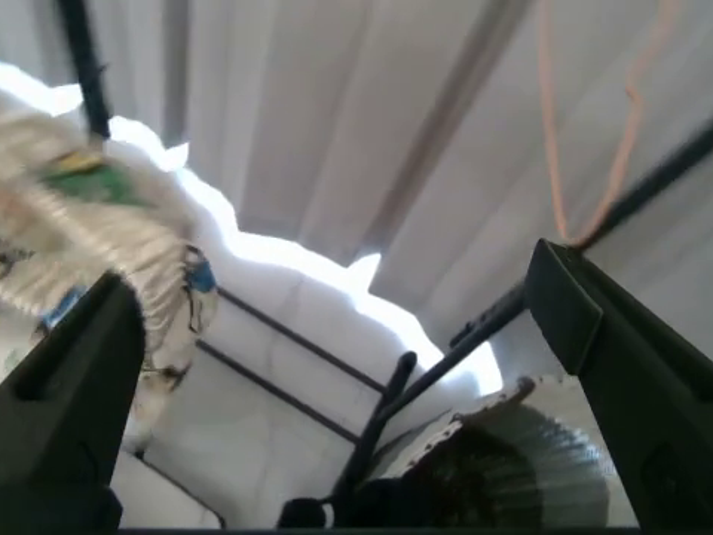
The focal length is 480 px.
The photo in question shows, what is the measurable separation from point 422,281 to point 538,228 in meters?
0.321

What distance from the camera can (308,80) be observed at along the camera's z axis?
36.21 inches

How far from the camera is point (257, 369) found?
109.3 centimetres

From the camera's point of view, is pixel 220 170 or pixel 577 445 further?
pixel 220 170

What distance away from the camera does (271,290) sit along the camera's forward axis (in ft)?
3.905

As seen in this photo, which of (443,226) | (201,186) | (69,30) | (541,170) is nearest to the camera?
(69,30)

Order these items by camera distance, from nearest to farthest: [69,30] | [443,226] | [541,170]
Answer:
[69,30] < [541,170] < [443,226]

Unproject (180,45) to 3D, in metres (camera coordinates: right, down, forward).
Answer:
(-0.397, -0.501, 1.044)

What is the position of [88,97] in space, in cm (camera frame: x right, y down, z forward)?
(-38.9, -24.7, 66.0)

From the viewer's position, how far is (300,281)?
1.214 meters

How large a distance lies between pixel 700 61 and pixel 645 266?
35.5 centimetres

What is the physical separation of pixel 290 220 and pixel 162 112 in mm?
440

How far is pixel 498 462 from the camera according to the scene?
1.057 metres

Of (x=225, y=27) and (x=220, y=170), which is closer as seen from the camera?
(x=225, y=27)

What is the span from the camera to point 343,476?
95.9 centimetres

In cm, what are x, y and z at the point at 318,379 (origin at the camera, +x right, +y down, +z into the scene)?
(-9.0, 25.9, 111.5)

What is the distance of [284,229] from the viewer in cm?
123.4

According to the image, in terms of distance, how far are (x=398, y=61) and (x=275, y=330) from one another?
652 mm

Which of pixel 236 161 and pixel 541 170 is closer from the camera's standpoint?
pixel 541 170

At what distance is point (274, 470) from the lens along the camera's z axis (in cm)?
100.0

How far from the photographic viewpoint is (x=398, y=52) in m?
0.813

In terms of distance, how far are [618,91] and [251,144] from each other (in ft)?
2.408

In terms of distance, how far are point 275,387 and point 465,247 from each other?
0.520 metres
